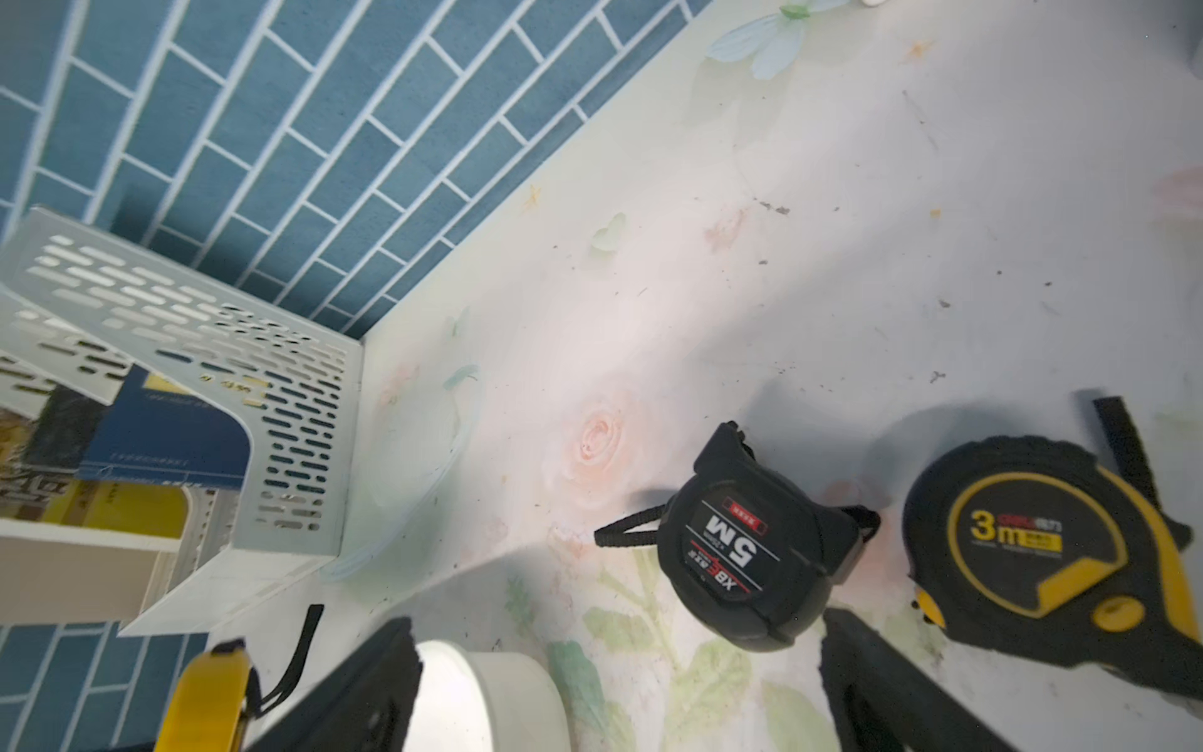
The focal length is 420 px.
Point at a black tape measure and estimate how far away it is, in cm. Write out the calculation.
Location: (754, 549)
Opposite edges: (685, 605), (776, 472)
Size in pixels = √((776 - 685)² + (605 - 472)²) = 161 px
Real size ≈ 6.0 cm
Distance from the camera = focal length · real size / size in pixels = 420 · 6.0 / 161 = 15.7 cm
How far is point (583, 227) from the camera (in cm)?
36.6
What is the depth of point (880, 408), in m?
0.190
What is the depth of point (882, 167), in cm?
22.6
